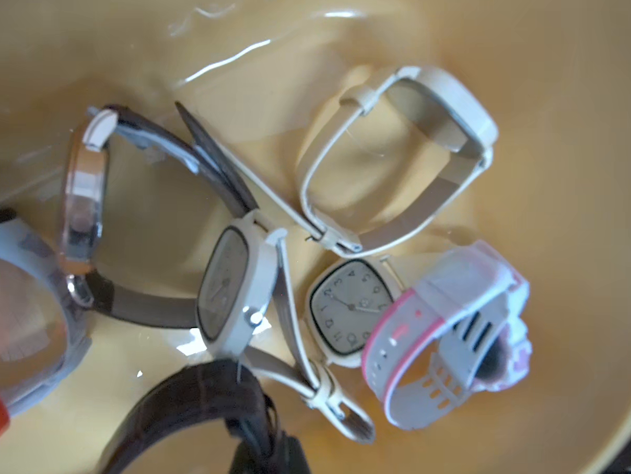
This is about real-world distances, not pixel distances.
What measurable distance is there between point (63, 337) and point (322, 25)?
13.5cm

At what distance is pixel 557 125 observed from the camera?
0.099 metres

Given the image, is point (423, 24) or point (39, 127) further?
point (423, 24)

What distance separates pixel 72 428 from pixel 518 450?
0.160 m

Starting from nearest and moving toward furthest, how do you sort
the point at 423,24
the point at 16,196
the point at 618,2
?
the point at 618,2 < the point at 16,196 < the point at 423,24

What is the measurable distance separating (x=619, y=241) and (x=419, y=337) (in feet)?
0.179

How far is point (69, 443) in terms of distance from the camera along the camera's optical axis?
12.7cm

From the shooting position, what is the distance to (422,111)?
127 millimetres

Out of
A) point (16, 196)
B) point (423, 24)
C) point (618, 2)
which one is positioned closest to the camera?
point (618, 2)

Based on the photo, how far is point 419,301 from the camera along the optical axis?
11.2 centimetres

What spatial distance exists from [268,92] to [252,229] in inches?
1.88

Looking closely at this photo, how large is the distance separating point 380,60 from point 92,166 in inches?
3.81

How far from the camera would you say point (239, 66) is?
111 millimetres

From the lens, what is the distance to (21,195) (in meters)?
0.100

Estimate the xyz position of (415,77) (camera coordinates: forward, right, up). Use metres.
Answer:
(0.110, 0.029, 0.044)

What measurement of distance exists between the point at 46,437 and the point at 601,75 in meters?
0.202

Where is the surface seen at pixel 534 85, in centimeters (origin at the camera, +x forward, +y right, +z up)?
(9.9, 5.5, 3.6)

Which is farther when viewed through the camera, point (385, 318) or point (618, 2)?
point (385, 318)

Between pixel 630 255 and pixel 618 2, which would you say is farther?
pixel 630 255

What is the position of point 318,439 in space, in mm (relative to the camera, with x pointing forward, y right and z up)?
(140, 0, -76)

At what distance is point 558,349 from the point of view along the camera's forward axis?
12.2cm

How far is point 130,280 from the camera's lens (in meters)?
0.119

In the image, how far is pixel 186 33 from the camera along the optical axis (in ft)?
0.336
